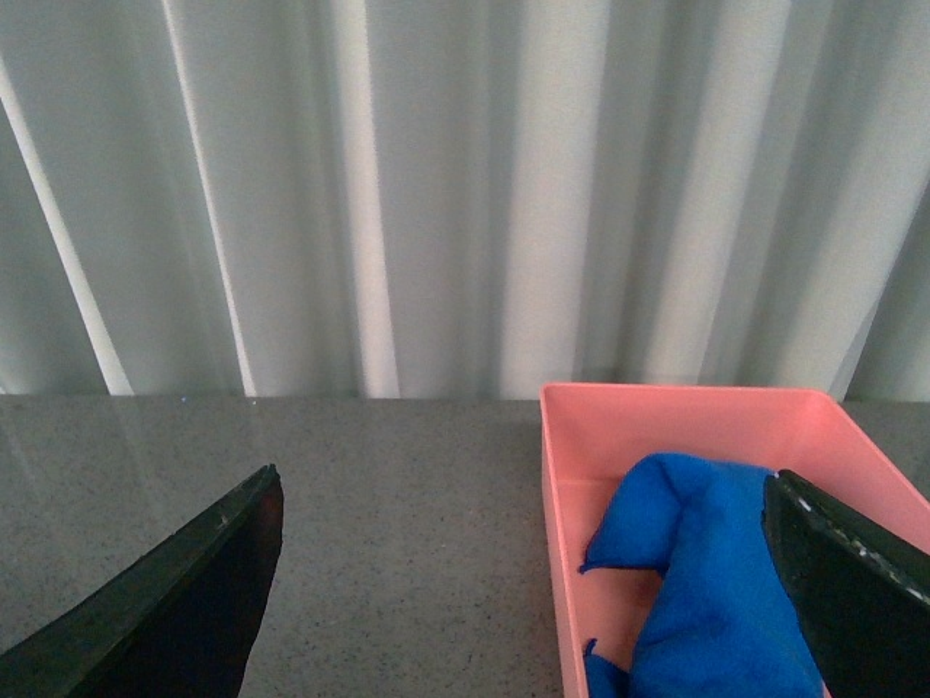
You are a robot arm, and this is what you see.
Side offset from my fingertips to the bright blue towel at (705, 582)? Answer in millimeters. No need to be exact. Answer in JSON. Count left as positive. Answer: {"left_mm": -144}
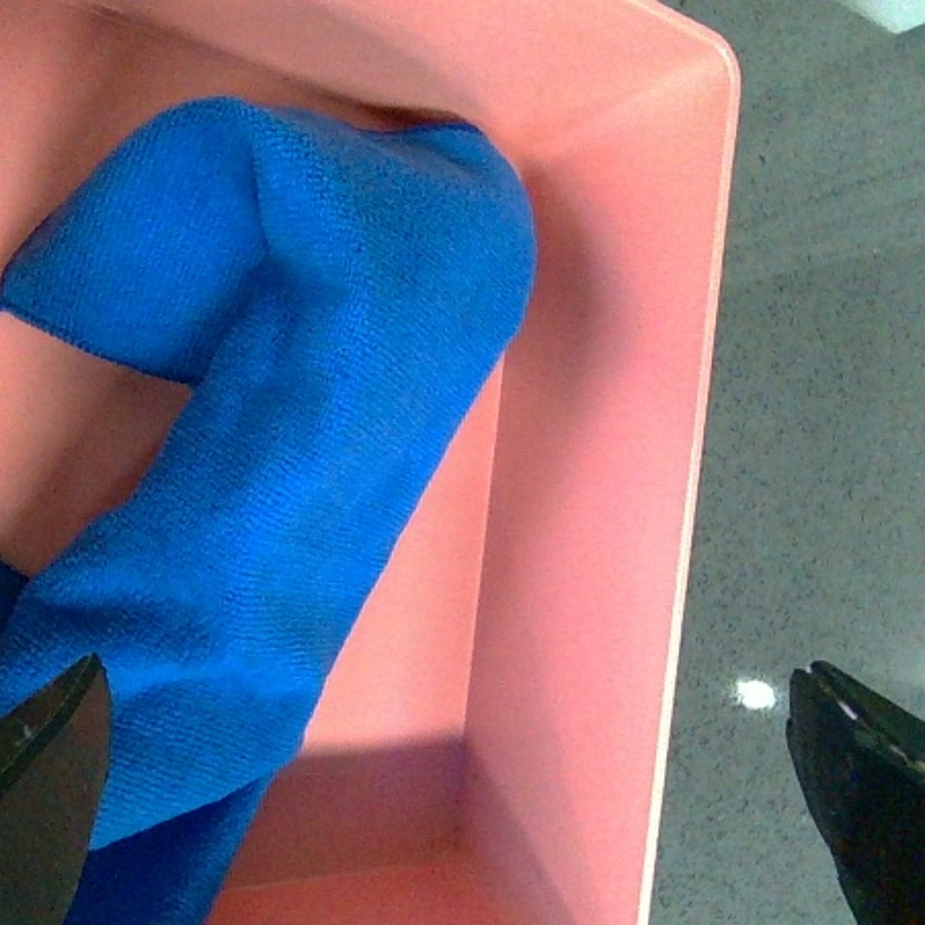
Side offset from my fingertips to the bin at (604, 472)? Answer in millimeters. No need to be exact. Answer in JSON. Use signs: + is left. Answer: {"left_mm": -77}
